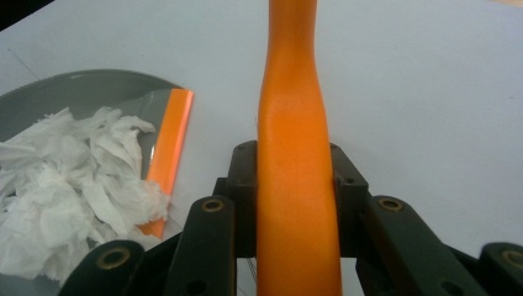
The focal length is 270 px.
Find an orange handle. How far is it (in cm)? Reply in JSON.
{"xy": [299, 247], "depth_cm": 7.0}
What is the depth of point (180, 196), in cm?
17.5
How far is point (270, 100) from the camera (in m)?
0.091
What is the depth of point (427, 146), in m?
0.169
